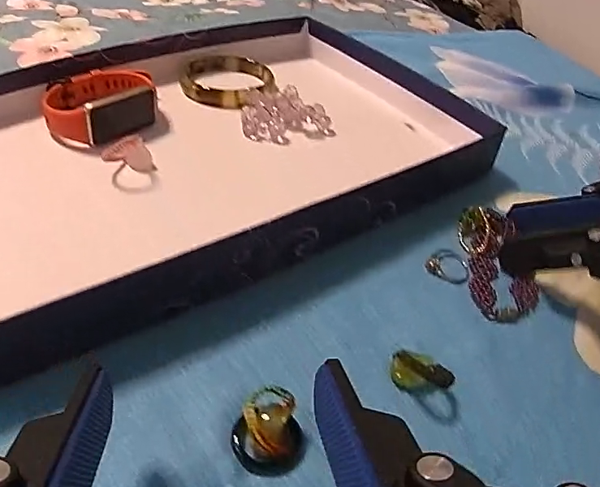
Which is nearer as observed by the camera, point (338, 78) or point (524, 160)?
point (524, 160)

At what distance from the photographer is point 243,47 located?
340 mm

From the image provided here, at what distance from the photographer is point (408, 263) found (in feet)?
0.720

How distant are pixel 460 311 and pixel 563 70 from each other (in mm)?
430

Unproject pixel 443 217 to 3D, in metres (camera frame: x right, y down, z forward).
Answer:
(0.074, -0.013, 0.248)

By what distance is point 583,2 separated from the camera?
4.406 feet

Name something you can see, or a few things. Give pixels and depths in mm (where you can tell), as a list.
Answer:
- amber ring [268,430]
- pink ring [134,166]
- silver ring [446,265]
- orange watch [99,111]: 233 mm
- green ring [422,375]
- tortoiseshell bangle [227,81]

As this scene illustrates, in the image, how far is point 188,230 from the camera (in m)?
0.212

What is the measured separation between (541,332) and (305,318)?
10.7cm

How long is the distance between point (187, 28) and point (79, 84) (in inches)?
14.06

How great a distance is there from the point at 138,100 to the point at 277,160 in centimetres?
8.1

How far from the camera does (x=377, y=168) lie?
27.1cm

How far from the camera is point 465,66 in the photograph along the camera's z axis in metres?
0.422

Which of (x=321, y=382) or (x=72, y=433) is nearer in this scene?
(x=72, y=433)

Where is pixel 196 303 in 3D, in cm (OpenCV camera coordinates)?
(-3.7, 2.2, 18.0)

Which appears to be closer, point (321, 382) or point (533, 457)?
point (321, 382)

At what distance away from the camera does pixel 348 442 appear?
0.093m

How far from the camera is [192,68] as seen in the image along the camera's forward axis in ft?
1.048
